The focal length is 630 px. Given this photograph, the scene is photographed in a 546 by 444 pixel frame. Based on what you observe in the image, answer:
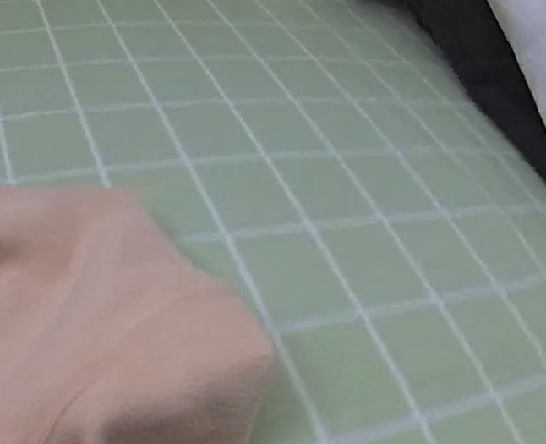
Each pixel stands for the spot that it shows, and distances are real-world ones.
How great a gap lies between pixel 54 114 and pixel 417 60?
0.873ft

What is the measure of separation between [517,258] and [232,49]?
20.3 cm

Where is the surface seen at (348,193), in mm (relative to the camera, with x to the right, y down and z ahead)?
(35, -14, 291)

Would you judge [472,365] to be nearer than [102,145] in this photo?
Yes

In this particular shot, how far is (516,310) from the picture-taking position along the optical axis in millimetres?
264

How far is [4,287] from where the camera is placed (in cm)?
17.4

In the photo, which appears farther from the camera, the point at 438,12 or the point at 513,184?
the point at 438,12

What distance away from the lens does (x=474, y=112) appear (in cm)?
39.9

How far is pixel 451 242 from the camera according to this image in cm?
28.6

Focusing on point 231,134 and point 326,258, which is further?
point 231,134

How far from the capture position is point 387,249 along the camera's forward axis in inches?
10.57

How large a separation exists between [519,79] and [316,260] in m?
0.220

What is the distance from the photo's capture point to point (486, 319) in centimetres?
25.3

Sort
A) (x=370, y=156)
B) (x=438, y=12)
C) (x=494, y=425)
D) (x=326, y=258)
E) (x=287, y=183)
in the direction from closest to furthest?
(x=494, y=425), (x=326, y=258), (x=287, y=183), (x=370, y=156), (x=438, y=12)

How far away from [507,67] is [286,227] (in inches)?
8.76

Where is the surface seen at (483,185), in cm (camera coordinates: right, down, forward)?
(11.6, -2.3, 33.2)

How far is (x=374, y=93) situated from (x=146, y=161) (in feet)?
0.545

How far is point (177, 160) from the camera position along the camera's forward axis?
0.276 m

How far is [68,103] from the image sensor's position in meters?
0.292

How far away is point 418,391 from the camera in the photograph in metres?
0.216

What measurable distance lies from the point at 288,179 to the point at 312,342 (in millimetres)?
91

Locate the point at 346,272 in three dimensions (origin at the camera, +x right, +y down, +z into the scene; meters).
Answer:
(0.029, 0.020, 0.250)

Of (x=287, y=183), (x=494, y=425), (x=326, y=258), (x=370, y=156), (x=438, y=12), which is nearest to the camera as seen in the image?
(x=494, y=425)
